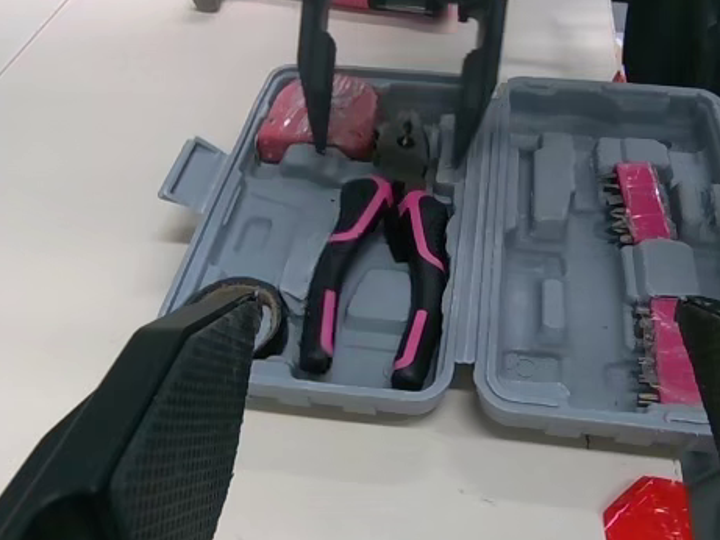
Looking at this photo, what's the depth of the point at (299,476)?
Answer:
22.1 cm
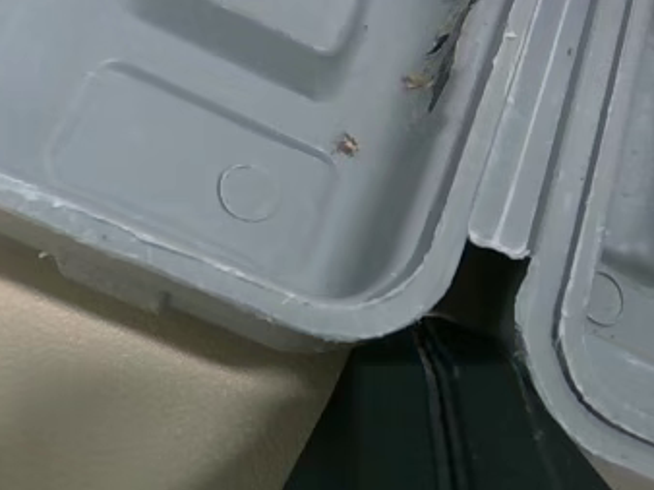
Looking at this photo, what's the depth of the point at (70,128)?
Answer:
9.7 cm
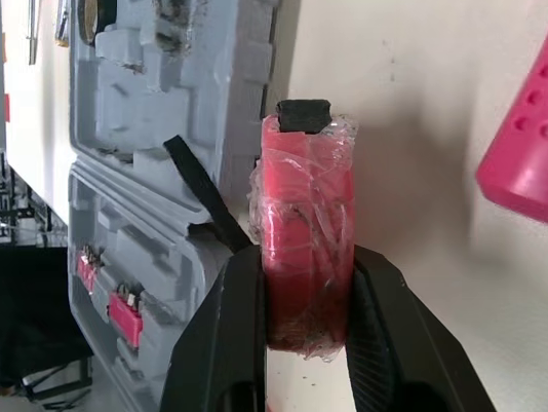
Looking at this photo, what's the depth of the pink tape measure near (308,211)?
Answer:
7.6 cm
